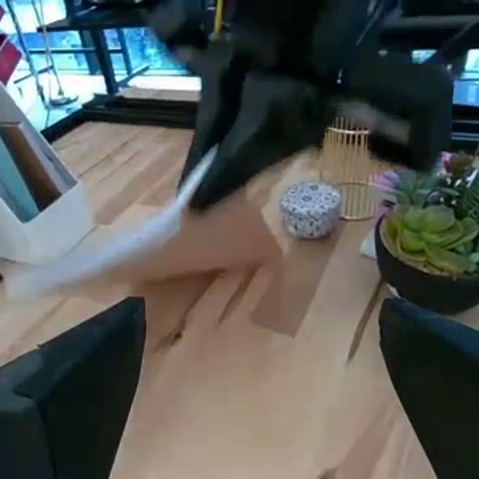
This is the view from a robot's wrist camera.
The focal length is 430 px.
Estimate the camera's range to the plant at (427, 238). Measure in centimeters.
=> ~32.2 cm.
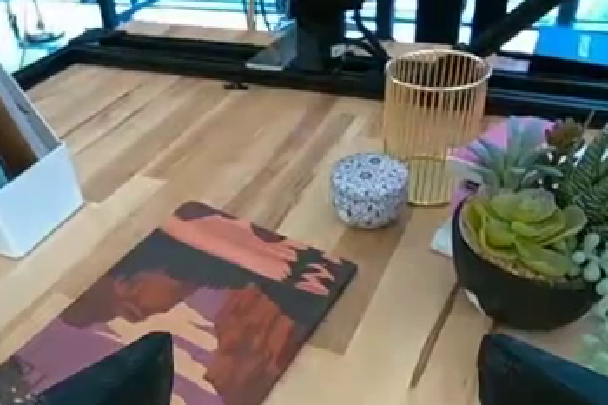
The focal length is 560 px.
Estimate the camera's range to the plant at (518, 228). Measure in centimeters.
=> ~32.5 cm.
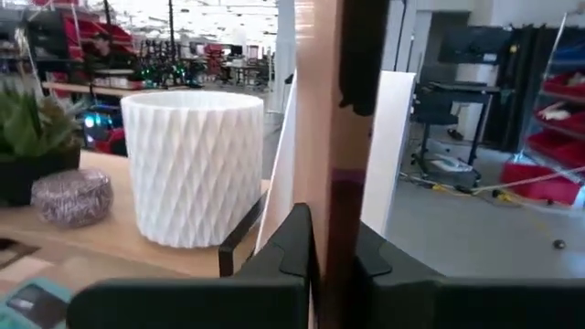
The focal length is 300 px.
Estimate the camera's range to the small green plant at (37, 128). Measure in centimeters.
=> ~28.6 cm.
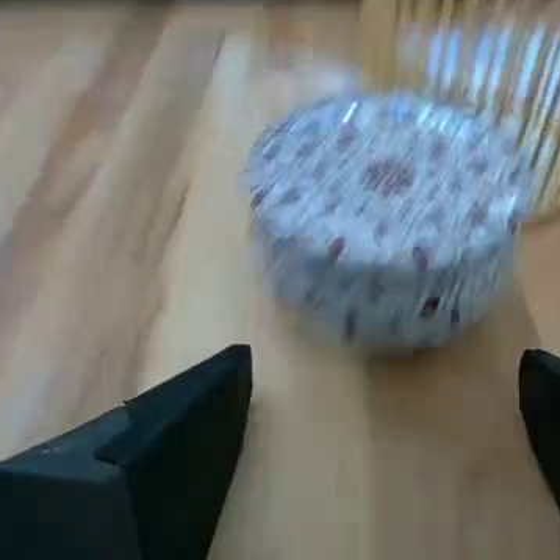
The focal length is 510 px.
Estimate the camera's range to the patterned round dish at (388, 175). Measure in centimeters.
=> ~11.0 cm.
